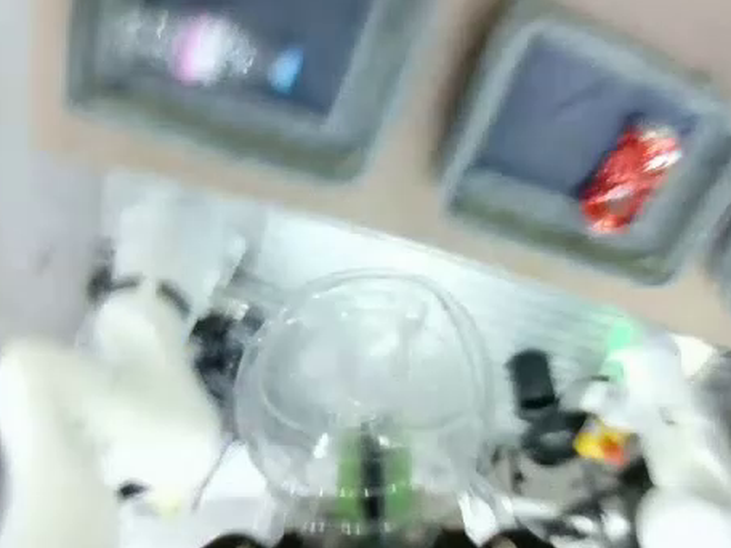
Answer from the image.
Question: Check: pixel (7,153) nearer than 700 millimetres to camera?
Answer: No

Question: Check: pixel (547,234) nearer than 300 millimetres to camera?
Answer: No

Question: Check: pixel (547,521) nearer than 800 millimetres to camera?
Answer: No

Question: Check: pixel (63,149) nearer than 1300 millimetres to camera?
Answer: Yes

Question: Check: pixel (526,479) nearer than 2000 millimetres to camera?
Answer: Yes

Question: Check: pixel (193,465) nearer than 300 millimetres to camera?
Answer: No

